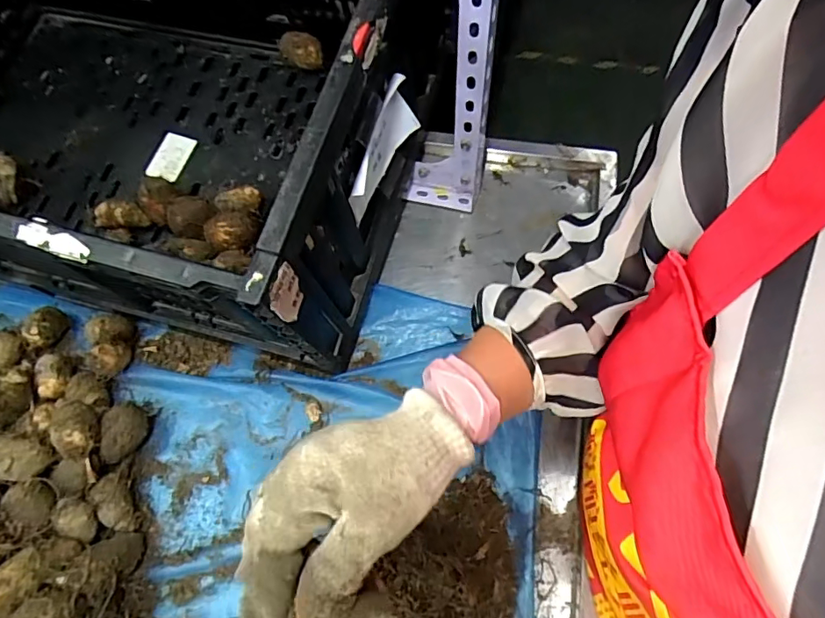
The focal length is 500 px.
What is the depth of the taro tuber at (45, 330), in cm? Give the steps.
Edges: (26, 343), (64, 312)
Physical size ≈ 5.1 cm
Size in pixels = sqrt((64 - 26)^2 + (343 - 312)^2) = 49 px
Distance = focal length * physical size / size in pixels = 500 * 5.1 / 49 = 52.0 cm
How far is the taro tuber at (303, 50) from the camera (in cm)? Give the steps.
Edges: (278, 50), (322, 50)
Physical size ≈ 5.3 cm
Size in pixels = 322 - 278 = 44 px
Distance = focal length * physical size / size in pixels = 500 * 5.3 / 44 = 60.2 cm
